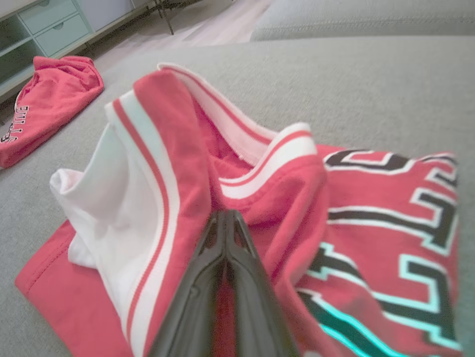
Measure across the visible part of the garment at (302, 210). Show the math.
Physical size ≈ 19.6 cm
Edge pixels: (64, 210), (454, 210)
Size in pixels = 454 - 64 = 390 px
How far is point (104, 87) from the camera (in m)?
0.385
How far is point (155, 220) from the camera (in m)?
0.112
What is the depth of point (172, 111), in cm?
9.7
